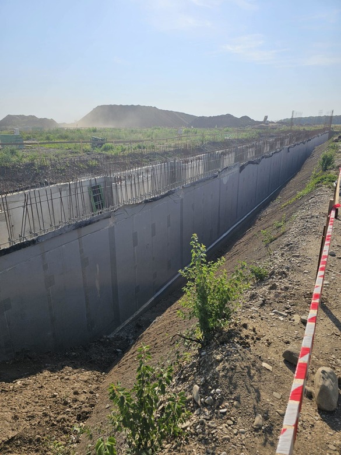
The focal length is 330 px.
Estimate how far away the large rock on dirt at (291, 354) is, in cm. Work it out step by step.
Endpoints: (293, 345), (293, 365)
True size ≈ 25.2 cm
Size in pixels = 365 − 345 = 20 px
Depth = focal length × true size ÷ size in pixels = 330 × 25.2 ÷ 20 = 415.8 cm
